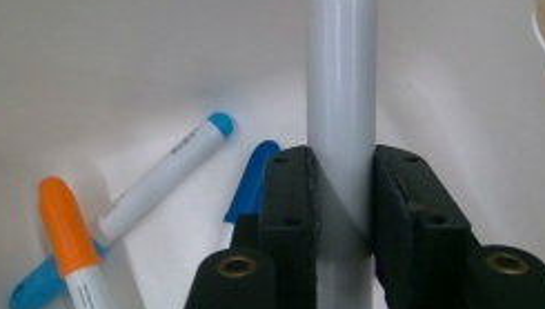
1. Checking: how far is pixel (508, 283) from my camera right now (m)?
0.065 meters
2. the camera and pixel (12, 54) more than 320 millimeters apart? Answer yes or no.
No
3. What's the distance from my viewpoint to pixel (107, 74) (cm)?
21.6 centimeters
